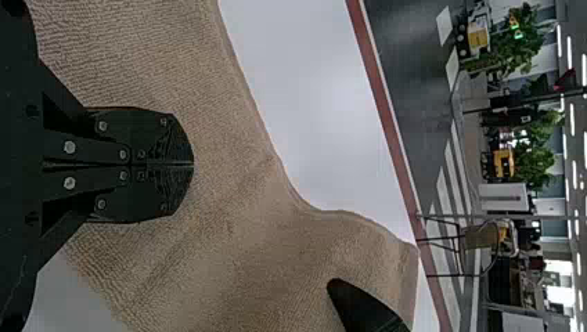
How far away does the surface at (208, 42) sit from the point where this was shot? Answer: about 22 centimeters
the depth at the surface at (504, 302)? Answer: about 706 centimeters
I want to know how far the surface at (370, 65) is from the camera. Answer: about 274 centimeters
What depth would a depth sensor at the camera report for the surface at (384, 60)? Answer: about 307 centimeters
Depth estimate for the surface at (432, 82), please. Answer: about 474 centimeters
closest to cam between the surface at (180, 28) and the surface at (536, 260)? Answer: the surface at (180, 28)
